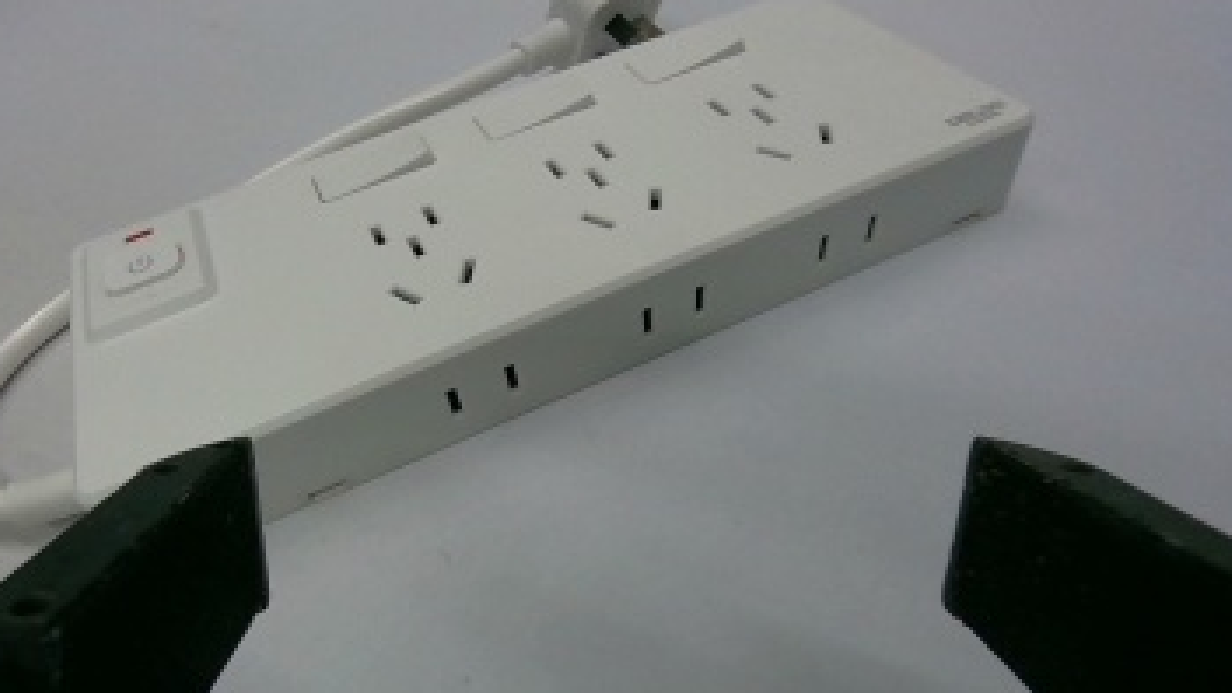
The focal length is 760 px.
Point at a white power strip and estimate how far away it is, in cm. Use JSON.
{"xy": [369, 302], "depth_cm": 15.5}
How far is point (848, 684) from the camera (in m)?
0.12
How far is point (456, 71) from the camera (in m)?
0.26
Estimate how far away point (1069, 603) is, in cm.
7.5
